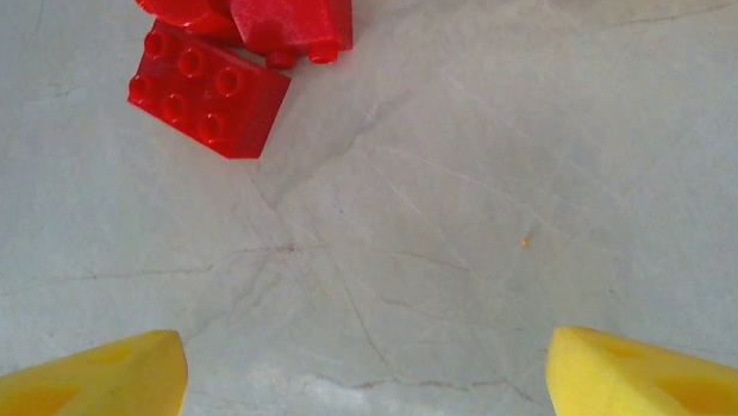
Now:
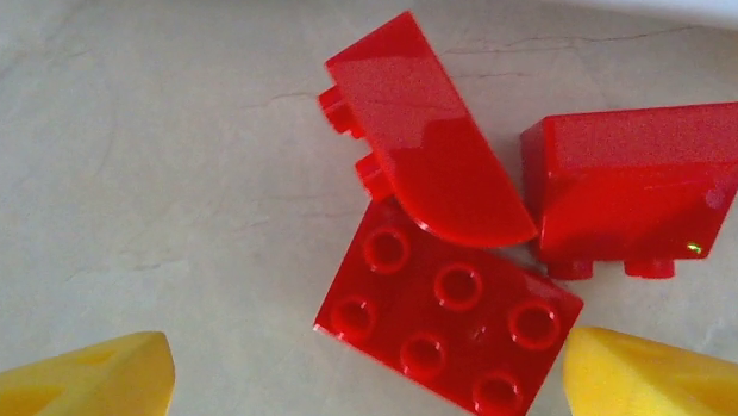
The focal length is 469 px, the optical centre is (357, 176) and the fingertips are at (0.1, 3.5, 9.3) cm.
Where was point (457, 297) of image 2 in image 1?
[191, 68]
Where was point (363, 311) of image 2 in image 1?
[144, 82]
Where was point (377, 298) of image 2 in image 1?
[154, 76]
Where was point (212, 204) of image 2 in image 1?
[97, 48]
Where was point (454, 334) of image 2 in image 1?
[192, 93]
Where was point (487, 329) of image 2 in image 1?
[208, 88]
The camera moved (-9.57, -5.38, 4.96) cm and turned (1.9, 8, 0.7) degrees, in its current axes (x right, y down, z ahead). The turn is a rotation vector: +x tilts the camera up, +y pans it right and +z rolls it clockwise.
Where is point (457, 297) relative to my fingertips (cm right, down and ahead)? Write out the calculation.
Match in image 1: (191, 68)
Lens distortion: small
Corrected for the turn = (191, 68) rotated by (-1.9, -8, -0.7) degrees = (113, 81)
Parallax in x = 113 - 457 = -344 px
Pixels from centre = 113 - 357 = -244 px
Depth = (focal length * move right - pixels from centre * move ahead) / parallax = (469 * (-9.57) - (-244) * 4.96) / (-344) = (-4488.33 - (-1210.24)) / (-344) = -3278.09 / (-344) = 9.5 cm
Right of the camera = (x - centre x) * depth / focal length = (457 - 357) * 9.5 / 469 = 2.0 cm
Down from the camera = (y - centre y) * depth / focal length = (297 - 176) * 9.5 / 469 = 2.5 cm
Offset = (right, down, depth) - fingertips = (2.0, 2.5, 9.5) - (0.1, 3.5, 9.3) = (1.9, -1.0, 0.2) cm
Would the fingertips close on that exact spot? maybe
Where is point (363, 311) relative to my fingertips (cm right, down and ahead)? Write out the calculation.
Match in image 1: (144, 82)
Lens distortion: small
Corrected for the turn = (144, 82) rotated by (-1.9, -8, -0.7) degrees = (60, 95)
Parallax in x = 60 - 363 = -303 px
Pixels from centre = 60 - 357 = -297 px
Depth = (focal length * move right - pixels from centre * move ahead) / parallax = (469 * (-9.57) - (-297) * 4.96) / (-303) = (-4488.33 - (-1473.12)) / (-303) = -3015.21 / (-303) = 10.0 cm
Right of the camera = (x - centre x) * depth / focal length = (363 - 357) * 10.0 / 469 = 0.1 cm
Down from the camera = (y - centre y) * depth / focal length = (311 - 176) * 10.0 / 469 = 2.9 cm
Offset = (right, down, depth) - fingertips = (0.1, 2.9, 10.0) - (0.1, 3.5, 9.3) = (0.0, -0.6, 0.7) cm
Would the fingertips close on that exact spot? maybe
